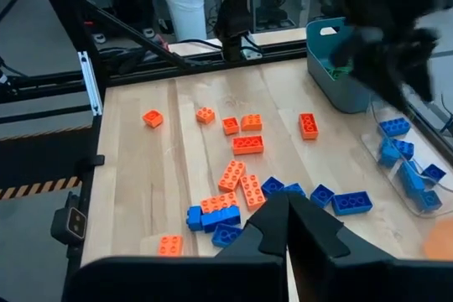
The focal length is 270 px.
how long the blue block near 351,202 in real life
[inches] About 2.7 inches.
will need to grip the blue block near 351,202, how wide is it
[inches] About 1.5 inches.
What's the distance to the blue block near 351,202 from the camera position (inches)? About 19.1 inches.
